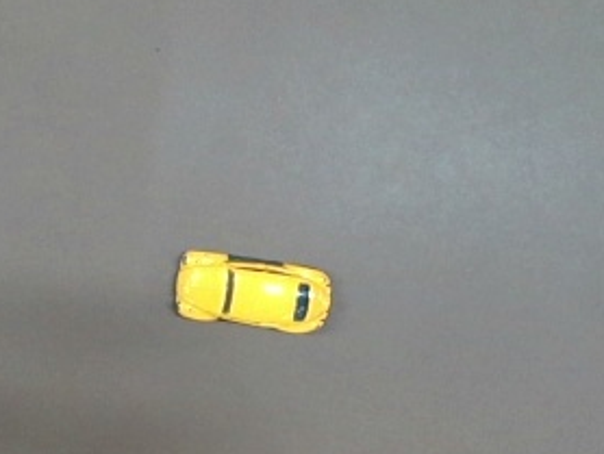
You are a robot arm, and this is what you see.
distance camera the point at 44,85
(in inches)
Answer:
~22.9 in
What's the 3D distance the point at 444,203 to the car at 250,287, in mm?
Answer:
~147 mm
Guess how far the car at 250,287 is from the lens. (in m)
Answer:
~0.550 m
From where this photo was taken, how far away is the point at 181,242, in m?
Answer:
~0.587 m
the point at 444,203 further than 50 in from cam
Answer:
no
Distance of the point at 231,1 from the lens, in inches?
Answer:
~23.0 in
